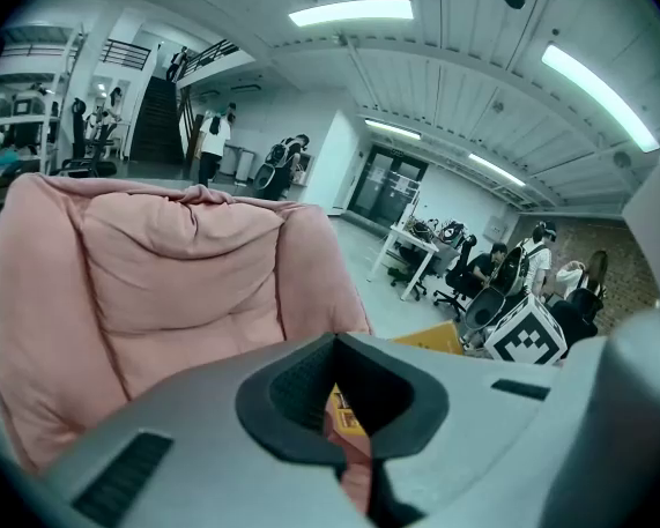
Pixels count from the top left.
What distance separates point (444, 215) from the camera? 13.0 feet
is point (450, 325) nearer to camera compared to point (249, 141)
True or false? true
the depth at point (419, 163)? 12.7 feet
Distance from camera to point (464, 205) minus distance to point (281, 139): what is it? 1.8 feet
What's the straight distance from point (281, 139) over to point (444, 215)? 14.4 feet
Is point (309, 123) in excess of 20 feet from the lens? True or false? false
